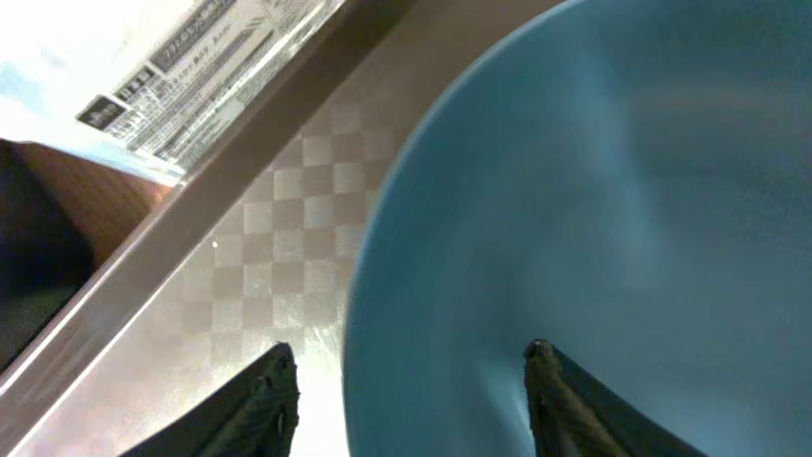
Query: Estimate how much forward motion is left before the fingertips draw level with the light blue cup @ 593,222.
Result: 5.6 cm.
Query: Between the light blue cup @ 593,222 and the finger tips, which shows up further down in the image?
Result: The finger tips.
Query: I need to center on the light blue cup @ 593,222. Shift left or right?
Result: Right.
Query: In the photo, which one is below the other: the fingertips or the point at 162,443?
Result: The point at 162,443.
